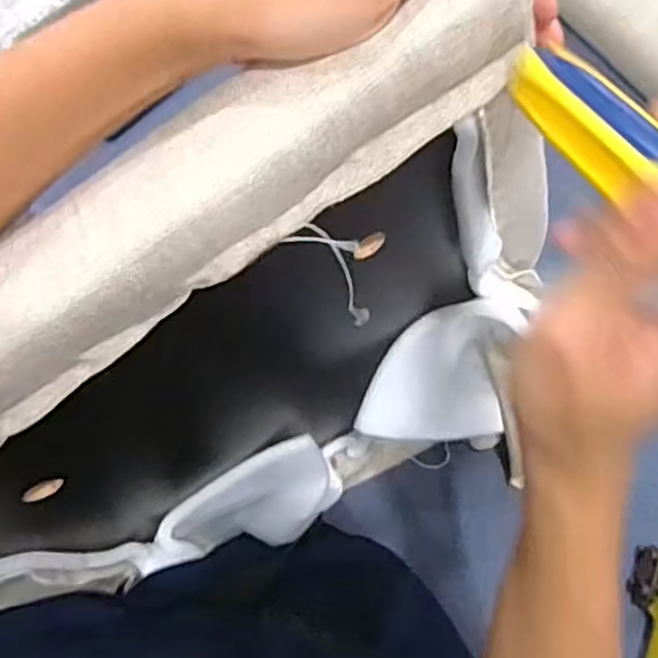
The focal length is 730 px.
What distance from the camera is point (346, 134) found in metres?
0.29

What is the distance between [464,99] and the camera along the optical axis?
310mm

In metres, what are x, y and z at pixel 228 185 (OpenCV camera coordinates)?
(-0.036, -0.057, 0.287)

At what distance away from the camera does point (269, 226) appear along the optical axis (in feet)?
1.05

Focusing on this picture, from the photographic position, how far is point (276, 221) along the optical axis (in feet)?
1.05

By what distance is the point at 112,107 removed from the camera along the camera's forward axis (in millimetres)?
299

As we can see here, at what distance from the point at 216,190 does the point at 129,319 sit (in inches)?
2.79

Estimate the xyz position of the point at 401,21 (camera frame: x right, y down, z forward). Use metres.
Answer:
(0.030, -0.121, 0.278)

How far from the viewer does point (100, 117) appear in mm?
302

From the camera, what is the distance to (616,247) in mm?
230

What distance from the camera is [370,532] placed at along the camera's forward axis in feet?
2.33

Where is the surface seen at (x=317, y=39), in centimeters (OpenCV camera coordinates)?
(-0.2, -11.2, 27.9)

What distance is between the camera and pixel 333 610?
49.1 centimetres
